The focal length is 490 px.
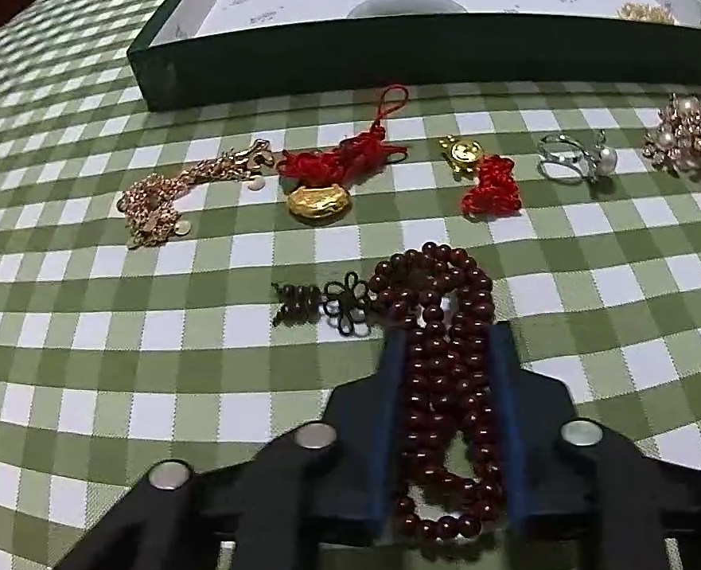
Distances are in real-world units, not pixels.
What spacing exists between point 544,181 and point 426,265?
0.202 feet

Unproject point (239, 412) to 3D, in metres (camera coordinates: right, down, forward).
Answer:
(-0.032, 0.035, 0.130)

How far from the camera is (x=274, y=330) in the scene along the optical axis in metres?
0.14

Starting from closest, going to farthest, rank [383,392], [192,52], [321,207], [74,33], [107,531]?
[107,531], [383,392], [321,207], [192,52], [74,33]

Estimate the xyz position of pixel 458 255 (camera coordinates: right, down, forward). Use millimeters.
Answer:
(33, -9, 145)

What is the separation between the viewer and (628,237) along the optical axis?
14.7cm

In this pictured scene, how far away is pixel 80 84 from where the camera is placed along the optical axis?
256 millimetres

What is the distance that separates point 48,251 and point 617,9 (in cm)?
35.5

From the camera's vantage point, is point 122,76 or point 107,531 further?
point 122,76

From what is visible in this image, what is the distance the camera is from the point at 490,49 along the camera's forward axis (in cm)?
19.2

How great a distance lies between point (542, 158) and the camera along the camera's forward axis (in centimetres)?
17.4

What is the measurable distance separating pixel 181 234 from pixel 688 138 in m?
0.20

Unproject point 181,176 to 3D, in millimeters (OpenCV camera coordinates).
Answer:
(-69, -41, 185)

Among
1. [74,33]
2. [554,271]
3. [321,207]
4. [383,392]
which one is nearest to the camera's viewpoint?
[383,392]

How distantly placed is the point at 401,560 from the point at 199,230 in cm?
12.6

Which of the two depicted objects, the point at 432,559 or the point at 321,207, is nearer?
the point at 432,559

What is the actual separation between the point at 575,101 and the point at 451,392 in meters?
0.15

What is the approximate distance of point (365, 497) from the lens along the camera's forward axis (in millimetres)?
72

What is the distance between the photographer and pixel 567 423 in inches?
2.99

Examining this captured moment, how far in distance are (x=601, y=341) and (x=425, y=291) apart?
54 mm

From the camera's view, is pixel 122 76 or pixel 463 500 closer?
pixel 463 500

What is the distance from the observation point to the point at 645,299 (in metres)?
0.13

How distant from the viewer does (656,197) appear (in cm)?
15.6
